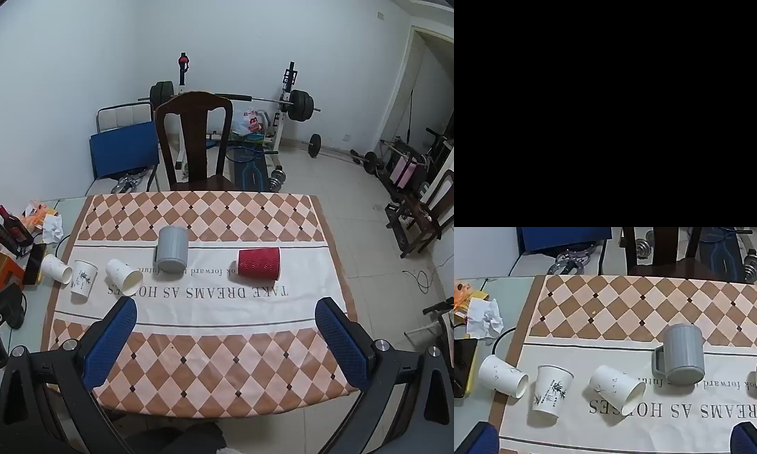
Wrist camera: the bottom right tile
Estimate the physical length of the paper cup seen at x=618, y=387 from the picture.
~104 mm.
is the paper cup seen at x=618, y=387 thinner than 34 mm across
Answer yes or no.
No.
